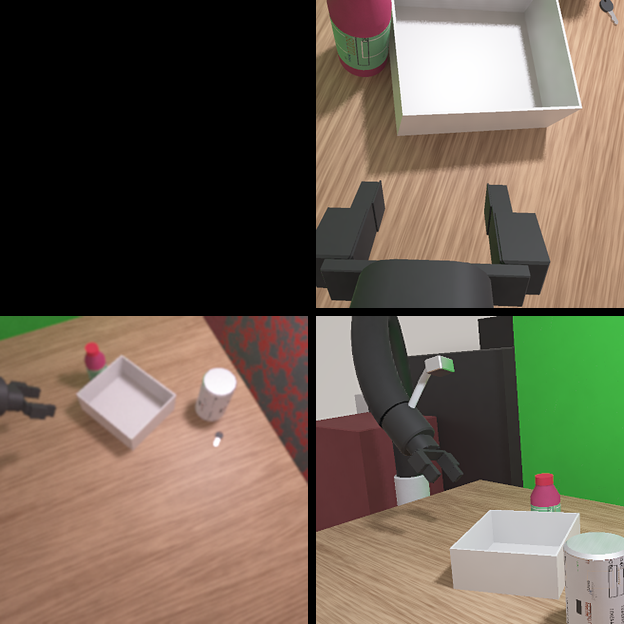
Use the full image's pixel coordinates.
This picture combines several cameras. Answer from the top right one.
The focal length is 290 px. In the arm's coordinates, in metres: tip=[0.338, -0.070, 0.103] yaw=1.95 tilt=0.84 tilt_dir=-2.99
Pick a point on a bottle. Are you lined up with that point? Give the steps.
Bottle: at (361, 34)
Where the gripper would land, going straight down: (411, 205)
Offset right in the picture ≈ -0.055 m
Offset up in the picture ≈ 0.129 m
Picture right, in the arm's axes = (cos(yaw), sin(yaw)) = (cos(1.95), sin(1.95)) = (-0.370, 0.929)
Picture up, in the arm's axes = (-sin(yaw), cos(yaw)) = (-0.929, -0.370)
Move = offset right × picture right + offset up × picture up = -0.055 × (-0.370, 0.929) + 0.129 × (-0.929, -0.370) = (-0.099, -0.099) m
New position = tip + move = (0.338, -0.070) + (-0.099, -0.099) = (0.239, -0.169) m
Length of the move = √((-0.099)² + (-0.099)²) = 0.140 m
Lined up (within 0.02 m)? 0.140 ≥ 0.02, so no
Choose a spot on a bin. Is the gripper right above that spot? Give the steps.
Bin: at (480, 65)
Where the gripper would land, going straight down: (411, 205)
Offset right in the picture ≈ 0.069 m
Offset up in the picture ≈ 0.160 m
Picture right, in the arm's axes = (cos(yaw), sin(yaw)) = (cos(1.95), sin(1.95)) = (-0.370, 0.929)
Picture up, in the arm's axes = (-sin(yaw), cos(yaw)) = (-0.929, -0.370)
Move = offset right × picture right + offset up × picture up = 0.069 × (-0.370, 0.929) + 0.160 × (-0.929, -0.370) = (-0.174, 0.005) m
New position = tip + move = (0.338, -0.070) + (-0.174, 0.005) = (0.164, -0.065) m
Length of the move = √((-0.174)² + 0.005²) = 0.174 m
Lined up (within 0.02 m)? 0.174 ≥ 0.02, so no
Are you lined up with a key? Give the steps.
Key: at (608, 9)
Where the gripper would land, going straight down: (411, 205)
Offset right in the picture ≈ 0.254 m
Offset up in the picture ≈ 0.276 m
Picture right, in the arm's axes = (cos(yaw), sin(yaw)) = (cos(1.95), sin(1.95)) = (-0.370, 0.929)
Picture up, in the arm's axes = (-sin(yaw), cos(yaw)) = (-0.929, -0.370)
Move = offset right × picture right + offset up × picture up = 0.254 × (-0.370, 0.929) + 0.276 × (-0.929, -0.370) = (-0.350, 0.134) m
New position = tip + move = (0.338, -0.070) + (-0.350, 0.134) = (-0.012, 0.064) m
Length of the move = √((-0.350)² + 0.134²) = 0.375 m
Lined up (within 0.02 m)? 0.375 ≥ 0.02, so no
